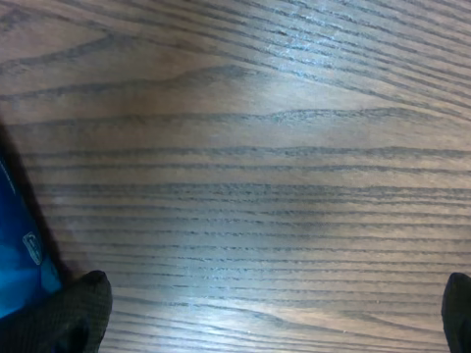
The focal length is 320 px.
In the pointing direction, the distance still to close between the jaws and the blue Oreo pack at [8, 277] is 0.023 meters.
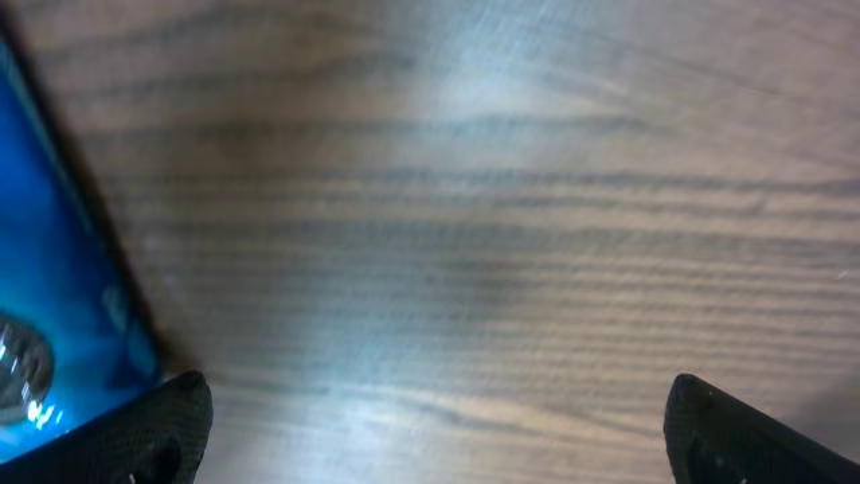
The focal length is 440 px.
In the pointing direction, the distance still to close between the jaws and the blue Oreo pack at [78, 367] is 0.023 meters.
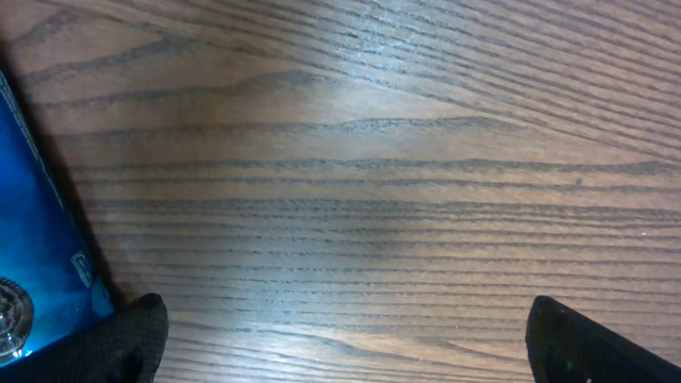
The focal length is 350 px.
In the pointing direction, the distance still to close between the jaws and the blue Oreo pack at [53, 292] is 0.024 meters.
